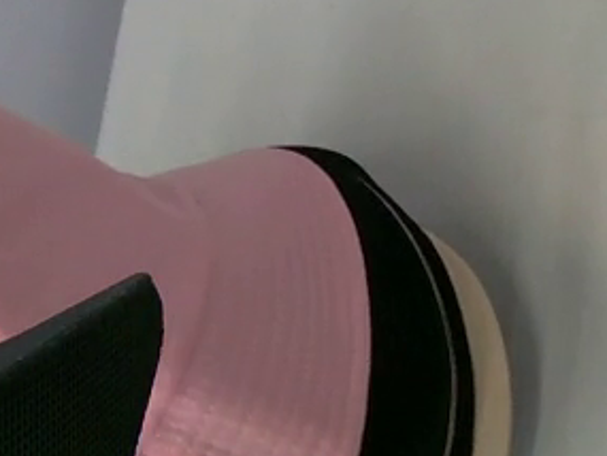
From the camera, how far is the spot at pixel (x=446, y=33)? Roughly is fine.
20 in.
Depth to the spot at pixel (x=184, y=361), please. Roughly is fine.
11 in.
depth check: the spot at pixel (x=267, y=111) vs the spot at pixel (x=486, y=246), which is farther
The spot at pixel (x=267, y=111).
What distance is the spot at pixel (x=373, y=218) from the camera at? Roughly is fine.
14 in.
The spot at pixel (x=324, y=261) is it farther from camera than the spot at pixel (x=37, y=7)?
No.
